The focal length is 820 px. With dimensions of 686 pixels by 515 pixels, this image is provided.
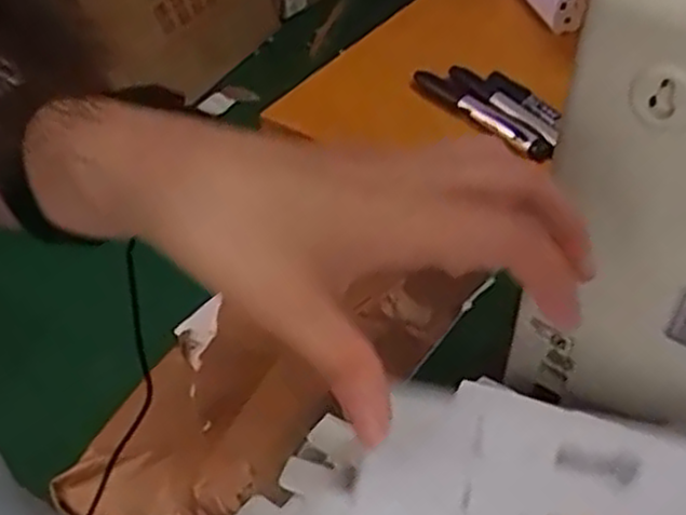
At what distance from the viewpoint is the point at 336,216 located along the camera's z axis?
0.23 metres

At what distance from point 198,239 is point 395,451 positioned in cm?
13.6

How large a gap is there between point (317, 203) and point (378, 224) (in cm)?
1.8

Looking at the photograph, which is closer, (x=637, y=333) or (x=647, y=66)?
(x=647, y=66)

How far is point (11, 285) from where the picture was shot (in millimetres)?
1208

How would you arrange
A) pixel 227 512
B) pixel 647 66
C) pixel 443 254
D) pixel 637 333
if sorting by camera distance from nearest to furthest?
pixel 443 254
pixel 647 66
pixel 637 333
pixel 227 512

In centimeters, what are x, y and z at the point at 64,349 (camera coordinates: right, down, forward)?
(-41.7, 13.8, 120.3)

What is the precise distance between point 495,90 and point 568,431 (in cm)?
35.8

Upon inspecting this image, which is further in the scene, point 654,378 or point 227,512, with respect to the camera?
point 227,512

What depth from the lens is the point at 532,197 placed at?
0.785 feet

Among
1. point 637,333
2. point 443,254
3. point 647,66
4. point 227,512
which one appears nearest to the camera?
point 443,254

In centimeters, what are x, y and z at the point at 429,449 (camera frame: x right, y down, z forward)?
(3.4, 7.6, 31.8)

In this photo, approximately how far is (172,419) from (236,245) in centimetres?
96.3

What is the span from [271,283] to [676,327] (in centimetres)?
18.8

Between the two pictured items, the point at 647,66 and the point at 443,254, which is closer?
the point at 443,254

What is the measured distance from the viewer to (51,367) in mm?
1193

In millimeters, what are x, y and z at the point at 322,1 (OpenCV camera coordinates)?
(-58, -690, 2270)

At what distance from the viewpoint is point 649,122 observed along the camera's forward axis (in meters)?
0.29

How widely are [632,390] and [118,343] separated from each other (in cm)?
96.8

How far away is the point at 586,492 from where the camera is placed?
0.977 ft

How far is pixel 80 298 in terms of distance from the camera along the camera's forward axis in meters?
1.22

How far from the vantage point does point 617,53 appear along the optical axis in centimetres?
28.0

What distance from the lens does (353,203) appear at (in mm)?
230
